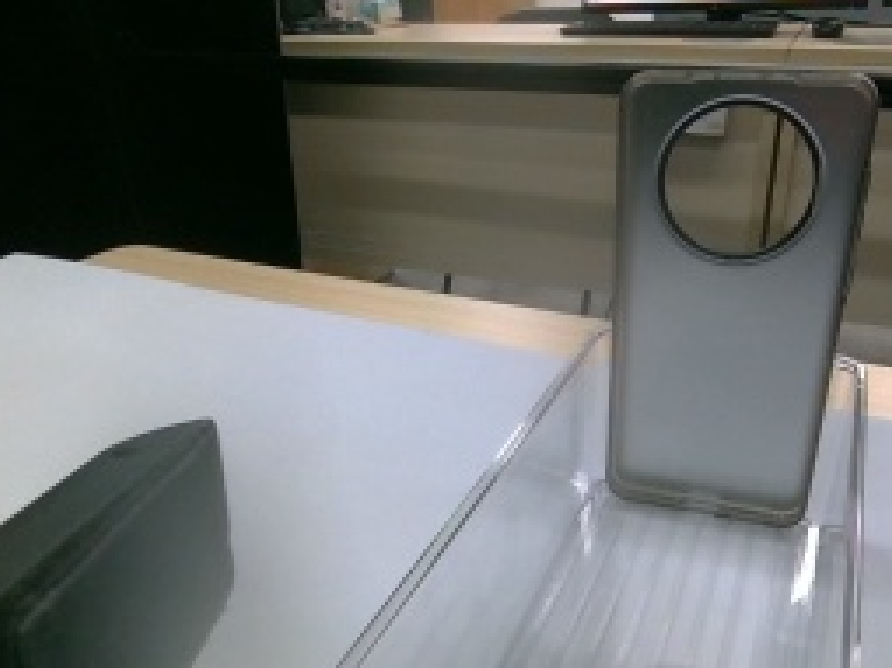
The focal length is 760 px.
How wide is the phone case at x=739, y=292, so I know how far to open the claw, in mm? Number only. 80
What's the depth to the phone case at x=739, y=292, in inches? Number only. 10.5
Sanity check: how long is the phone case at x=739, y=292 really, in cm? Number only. 16.3
